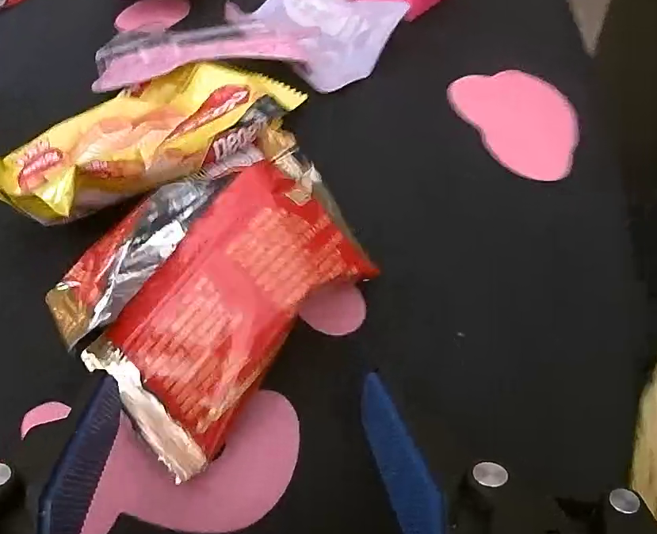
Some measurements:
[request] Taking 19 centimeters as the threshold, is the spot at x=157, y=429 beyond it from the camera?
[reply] no
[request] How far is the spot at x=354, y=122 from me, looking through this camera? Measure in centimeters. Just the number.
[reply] 18.9
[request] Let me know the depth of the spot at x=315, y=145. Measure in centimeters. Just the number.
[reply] 18.1
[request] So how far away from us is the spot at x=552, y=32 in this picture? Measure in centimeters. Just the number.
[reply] 25.2
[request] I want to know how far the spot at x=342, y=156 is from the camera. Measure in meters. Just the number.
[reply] 0.179
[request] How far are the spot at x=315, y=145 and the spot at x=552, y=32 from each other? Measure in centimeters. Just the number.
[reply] 18.7
